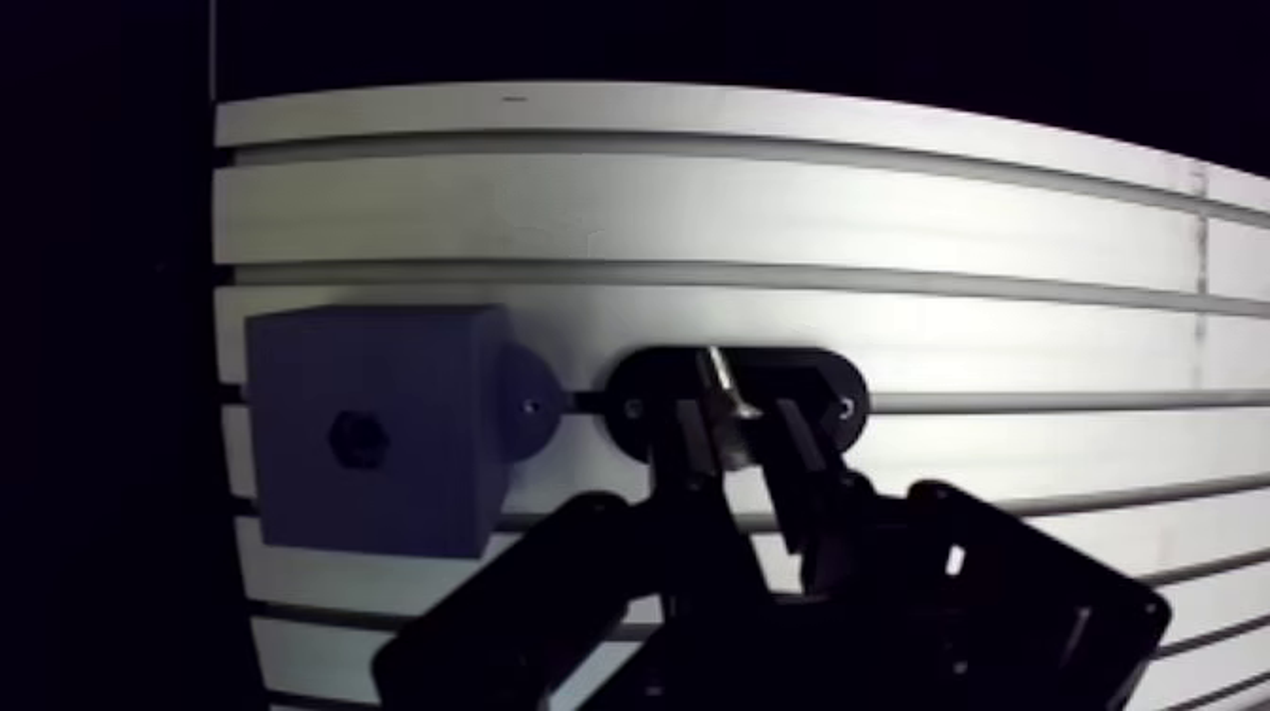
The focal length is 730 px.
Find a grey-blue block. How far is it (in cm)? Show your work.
Location: (378, 454)
Edge pixels: (405, 307), (405, 553)
Size in pixels = 553 − 307 = 246 px
Actual size ≈ 7.6 cm
Distance from the camera = focal length × actual size / size in pixels = 730 × 7.6 / 246 = 22.6 cm
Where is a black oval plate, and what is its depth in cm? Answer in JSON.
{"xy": [832, 401], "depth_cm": 26.8}
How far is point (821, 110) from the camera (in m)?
0.27
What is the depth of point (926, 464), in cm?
28.6
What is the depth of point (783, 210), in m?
0.27
